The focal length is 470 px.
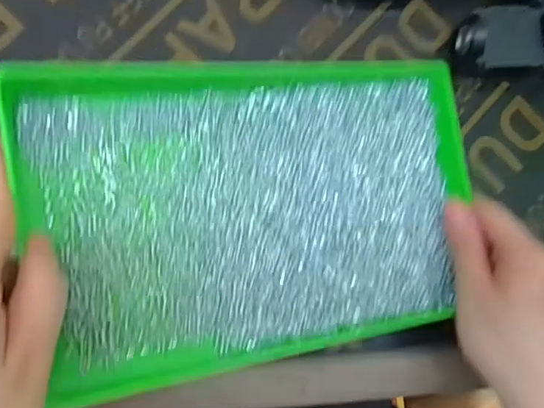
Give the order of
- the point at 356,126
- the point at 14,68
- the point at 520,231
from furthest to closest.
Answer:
the point at 356,126 > the point at 520,231 > the point at 14,68

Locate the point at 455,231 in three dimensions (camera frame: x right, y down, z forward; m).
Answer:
(0.108, 0.017, 0.281)

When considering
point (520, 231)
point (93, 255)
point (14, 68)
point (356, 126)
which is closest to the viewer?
point (14, 68)

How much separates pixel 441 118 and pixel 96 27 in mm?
223

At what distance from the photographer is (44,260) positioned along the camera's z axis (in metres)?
0.198

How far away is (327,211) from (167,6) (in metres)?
0.171

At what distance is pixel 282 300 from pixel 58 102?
0.151 meters

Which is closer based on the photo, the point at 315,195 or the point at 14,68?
the point at 14,68

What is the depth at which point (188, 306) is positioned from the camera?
0.796 ft

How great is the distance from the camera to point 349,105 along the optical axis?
0.948ft

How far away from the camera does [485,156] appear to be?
33.3 centimetres

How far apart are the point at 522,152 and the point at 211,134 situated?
22.3 centimetres

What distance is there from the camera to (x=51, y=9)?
30.1 centimetres

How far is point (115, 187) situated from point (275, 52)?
0.485ft

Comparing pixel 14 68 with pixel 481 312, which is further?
pixel 481 312

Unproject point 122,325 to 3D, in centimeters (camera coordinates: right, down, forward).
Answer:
(-7.5, 6.1, 23.0)

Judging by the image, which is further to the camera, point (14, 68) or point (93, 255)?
point (93, 255)

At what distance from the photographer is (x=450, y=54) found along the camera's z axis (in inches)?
13.32

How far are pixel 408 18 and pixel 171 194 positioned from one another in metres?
0.212

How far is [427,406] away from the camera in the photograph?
0.623 m

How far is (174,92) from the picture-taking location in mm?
256

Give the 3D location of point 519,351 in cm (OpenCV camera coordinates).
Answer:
(12.6, 7.5, 23.9)

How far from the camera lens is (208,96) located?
10.31 inches
